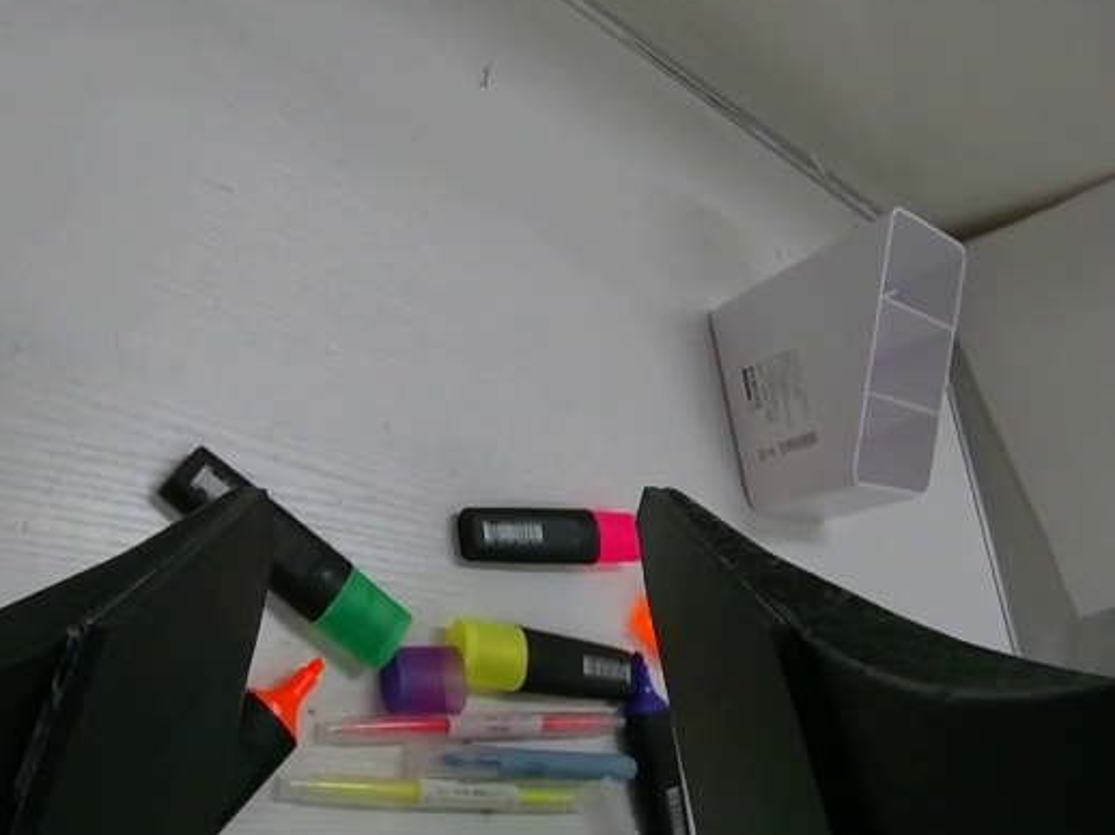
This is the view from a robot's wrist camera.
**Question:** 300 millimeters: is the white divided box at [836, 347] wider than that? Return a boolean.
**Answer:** false

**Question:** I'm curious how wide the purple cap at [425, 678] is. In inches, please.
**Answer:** 1.3 inches

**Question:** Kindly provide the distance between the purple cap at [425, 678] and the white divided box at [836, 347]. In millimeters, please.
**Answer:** About 309 millimeters apart.

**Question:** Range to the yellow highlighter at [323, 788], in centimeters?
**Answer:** The camera is 29.7 centimeters from the yellow highlighter at [323, 788].

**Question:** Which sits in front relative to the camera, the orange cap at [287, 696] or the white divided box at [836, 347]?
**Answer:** The orange cap is closer.

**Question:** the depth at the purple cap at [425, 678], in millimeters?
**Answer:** Maybe 321 millimeters.

